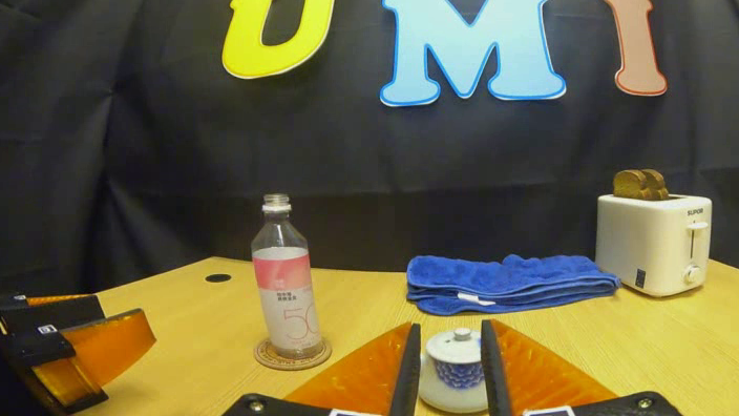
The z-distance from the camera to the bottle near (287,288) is 34 cm.
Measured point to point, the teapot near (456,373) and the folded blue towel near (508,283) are 31 cm apart.
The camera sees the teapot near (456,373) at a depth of 23 cm.
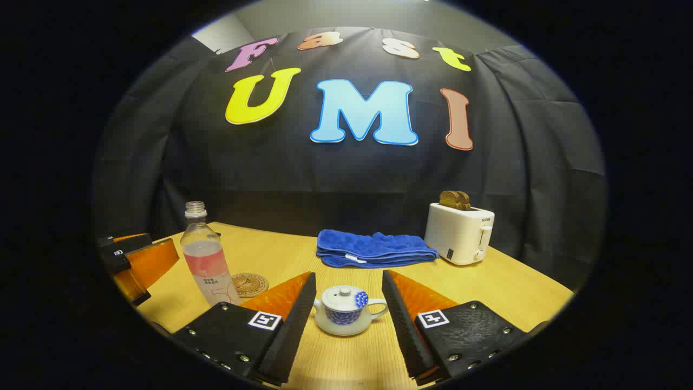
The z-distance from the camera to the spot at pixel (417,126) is 56 cm.
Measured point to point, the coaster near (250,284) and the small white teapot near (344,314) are 22 cm apart.
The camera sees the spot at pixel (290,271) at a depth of 37 cm.
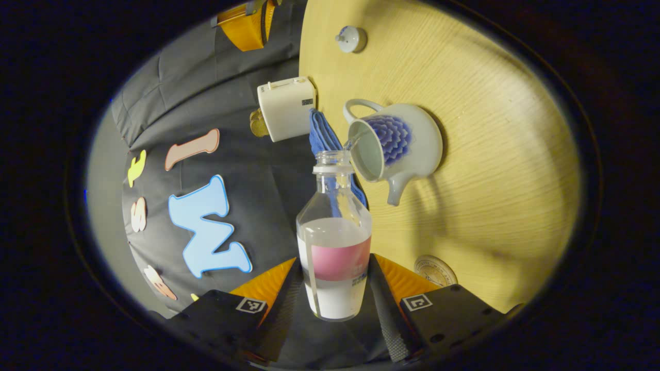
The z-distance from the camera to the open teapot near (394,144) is 11 cm.
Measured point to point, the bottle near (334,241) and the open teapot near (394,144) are 9 cm apart.
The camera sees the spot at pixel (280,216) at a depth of 49 cm.
